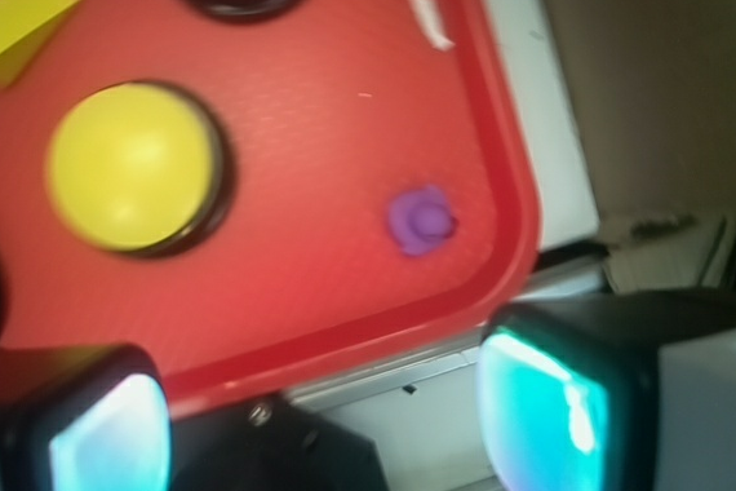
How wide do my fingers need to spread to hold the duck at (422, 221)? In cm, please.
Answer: It's about 3cm across.
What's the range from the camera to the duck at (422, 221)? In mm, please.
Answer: 204mm.
